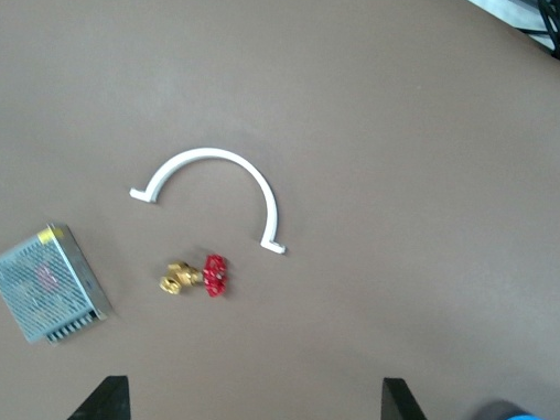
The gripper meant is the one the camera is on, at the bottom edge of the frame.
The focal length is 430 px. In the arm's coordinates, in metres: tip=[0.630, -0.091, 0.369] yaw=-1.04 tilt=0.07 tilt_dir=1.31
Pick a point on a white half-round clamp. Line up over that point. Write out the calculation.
White half-round clamp: at (196, 154)
Where the gripper would land: (290, 278)
Offset right in the image ≈ -0.110 m
Offset up in the image ≈ 0.154 m
Image right, in the arm's axes = (cos(yaw), sin(yaw)) = (cos(-1.04), sin(-1.04)) = (0.506, -0.862)
Image up, in the arm's axes = (-sin(yaw), cos(yaw)) = (0.862, 0.506)
Move = offset right × image right + offset up × image up = -0.110 × (0.506, -0.862) + 0.154 × (0.862, 0.506) = (0.077, 0.173) m
Target = tip + move = (0.630, -0.091) + (0.077, 0.173) = (0.707, 0.082) m
Length of the move = √(0.077² + 0.173²) = 0.189 m
Lined up to begin with (within 0.02 m)? 0.189 ≥ 0.02, so no
